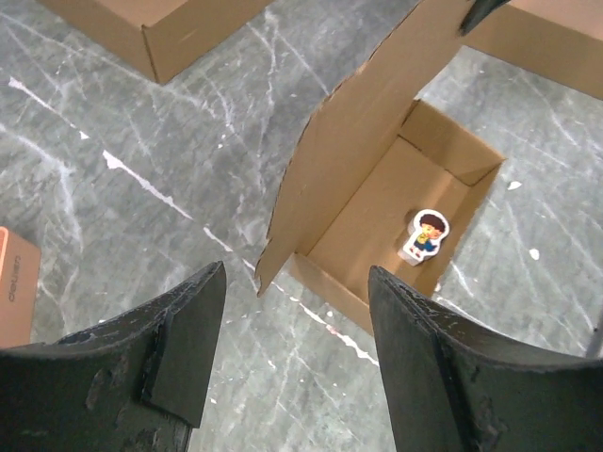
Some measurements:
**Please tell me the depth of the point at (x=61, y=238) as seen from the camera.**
About 28.4 cm

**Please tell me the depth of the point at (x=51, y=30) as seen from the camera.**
About 35.5 cm

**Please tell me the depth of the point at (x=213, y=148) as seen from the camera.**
About 33.2 cm

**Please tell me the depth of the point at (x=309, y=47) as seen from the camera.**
About 39.3 cm

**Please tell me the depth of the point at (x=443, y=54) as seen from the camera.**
About 26.3 cm

